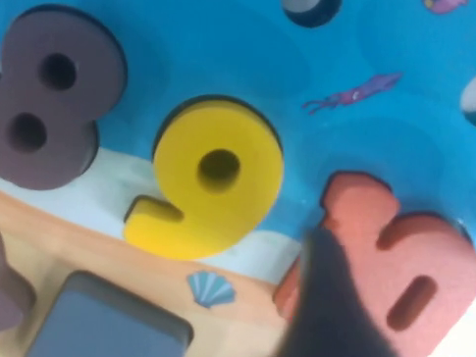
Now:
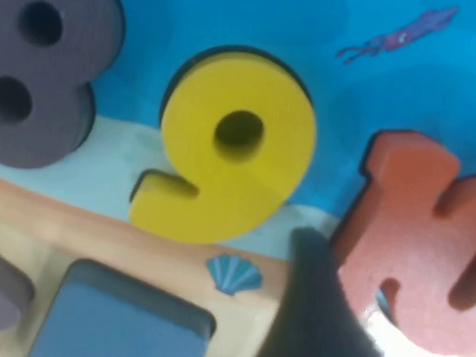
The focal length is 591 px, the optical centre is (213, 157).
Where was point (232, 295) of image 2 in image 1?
[208, 308]
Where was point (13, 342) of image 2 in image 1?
[13, 343]
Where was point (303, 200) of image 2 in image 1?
[271, 227]
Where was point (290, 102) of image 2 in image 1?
[261, 144]
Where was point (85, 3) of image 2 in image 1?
[96, 57]
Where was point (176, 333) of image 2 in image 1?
[157, 339]
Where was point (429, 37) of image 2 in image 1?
[378, 96]
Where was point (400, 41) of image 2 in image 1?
[354, 98]
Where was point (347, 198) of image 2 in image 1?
[309, 227]
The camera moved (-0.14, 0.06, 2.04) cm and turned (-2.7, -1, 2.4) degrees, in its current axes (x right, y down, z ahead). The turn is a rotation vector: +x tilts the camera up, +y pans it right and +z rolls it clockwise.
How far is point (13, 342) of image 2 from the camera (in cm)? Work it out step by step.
Same point in image 1: (13, 343)
Lens distortion: small
With the camera's turn undone = (13, 343) rotated by (2.7, 1, -2.4) degrees = (34, 320)
Disparity in y = 320 - 342 = -22 px
Pixels from centre = 320 - 157 = 163 px
Depth = (focal length × move down - pixels from centre × move ahead) / disparity = (591 × 0.06 - 163 × 2.04) / (-22) = (35.46 - 332.52) / (-22) = -297.06 / (-22) = 13.5 cm
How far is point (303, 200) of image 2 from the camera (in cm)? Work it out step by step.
Same point in image 1: (271, 227)
Lens distortion: small
With the camera's turn undone = (271, 227) rotated by (2.7, 1, -2.4) degrees = (283, 196)
Disparity in x = 283 - 303 = -20 px
Pixels from centre = 283 - 213 = 70 px
Depth = (focal length × move right - pixels from centre × move ahead) / disparity = (591 × (-0.14) - 70 × 2.04) / (-20) = (-82.74 - 142.8) / (-20) = -225.54 / (-20) = 11.3 cm
